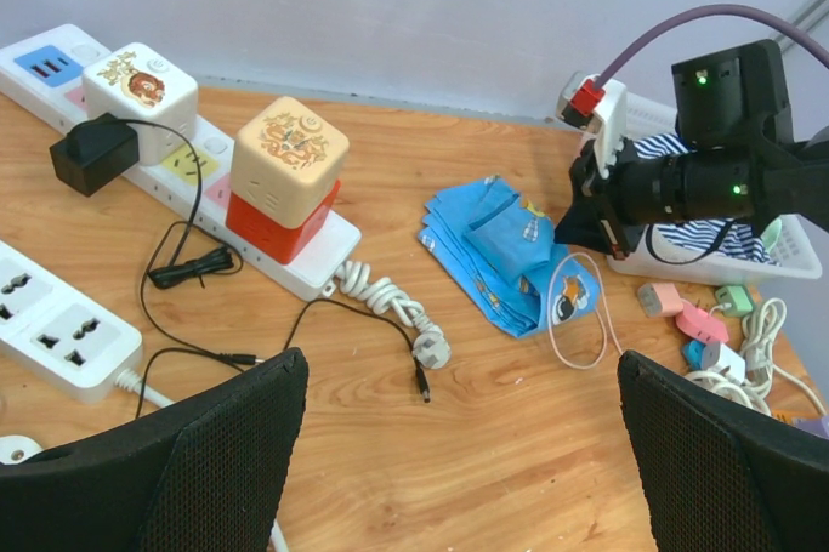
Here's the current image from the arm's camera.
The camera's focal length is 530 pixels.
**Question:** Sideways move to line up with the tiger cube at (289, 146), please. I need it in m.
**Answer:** left 0.111 meters

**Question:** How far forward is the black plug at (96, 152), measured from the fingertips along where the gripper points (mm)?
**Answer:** approx. 211 millimeters

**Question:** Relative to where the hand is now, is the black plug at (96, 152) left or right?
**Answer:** left

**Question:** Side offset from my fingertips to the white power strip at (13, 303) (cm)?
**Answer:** left 27.6 centimeters

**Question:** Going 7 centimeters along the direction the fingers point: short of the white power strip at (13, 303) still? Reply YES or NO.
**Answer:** YES

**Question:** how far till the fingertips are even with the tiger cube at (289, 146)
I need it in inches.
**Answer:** approx. 7.8 inches

